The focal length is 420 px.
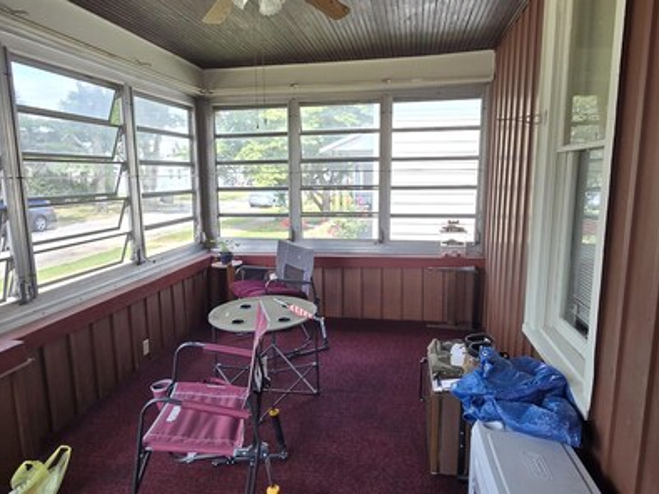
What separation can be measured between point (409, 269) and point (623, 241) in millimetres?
2945

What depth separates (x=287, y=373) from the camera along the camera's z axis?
132 inches

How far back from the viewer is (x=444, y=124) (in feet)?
13.7

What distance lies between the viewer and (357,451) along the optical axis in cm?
237

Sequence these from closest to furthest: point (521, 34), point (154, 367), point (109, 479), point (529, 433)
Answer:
1. point (529, 433)
2. point (109, 479)
3. point (521, 34)
4. point (154, 367)

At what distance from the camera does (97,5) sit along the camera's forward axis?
2874 millimetres

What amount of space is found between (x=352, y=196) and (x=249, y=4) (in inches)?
84.1

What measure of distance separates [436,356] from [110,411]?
2.20 meters

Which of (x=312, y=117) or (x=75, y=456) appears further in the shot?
(x=312, y=117)

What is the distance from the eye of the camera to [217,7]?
223 cm

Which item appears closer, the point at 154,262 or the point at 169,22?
the point at 169,22

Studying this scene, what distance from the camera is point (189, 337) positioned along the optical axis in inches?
166

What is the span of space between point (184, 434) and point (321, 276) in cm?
276

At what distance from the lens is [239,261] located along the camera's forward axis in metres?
4.50

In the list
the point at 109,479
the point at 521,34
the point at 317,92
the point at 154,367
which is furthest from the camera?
the point at 317,92

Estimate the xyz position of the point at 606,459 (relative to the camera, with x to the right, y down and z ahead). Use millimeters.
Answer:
(952, 730, 1412)

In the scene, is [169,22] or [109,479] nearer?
[109,479]

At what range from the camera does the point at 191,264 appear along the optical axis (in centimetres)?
423

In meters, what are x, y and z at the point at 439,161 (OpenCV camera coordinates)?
(1.13, -0.87, 4.24)

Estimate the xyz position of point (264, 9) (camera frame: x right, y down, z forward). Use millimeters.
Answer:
(-326, -1202, 2129)

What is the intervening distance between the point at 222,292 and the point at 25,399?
93.7 inches

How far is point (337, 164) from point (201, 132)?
1570 millimetres

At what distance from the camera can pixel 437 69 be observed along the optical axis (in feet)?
13.3
